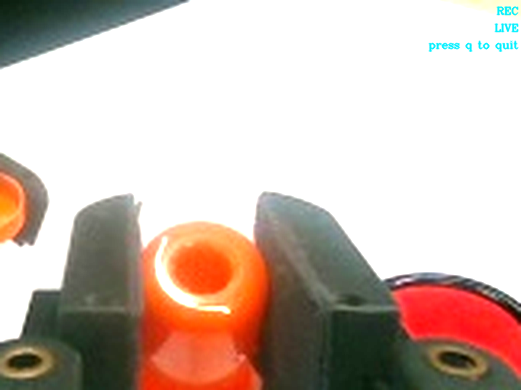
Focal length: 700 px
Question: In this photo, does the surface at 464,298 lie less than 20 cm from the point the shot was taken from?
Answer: No.

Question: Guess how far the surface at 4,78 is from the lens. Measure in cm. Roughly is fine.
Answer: Roughly 49 cm.

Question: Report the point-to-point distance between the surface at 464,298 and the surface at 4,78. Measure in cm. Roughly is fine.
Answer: Roughly 36 cm.

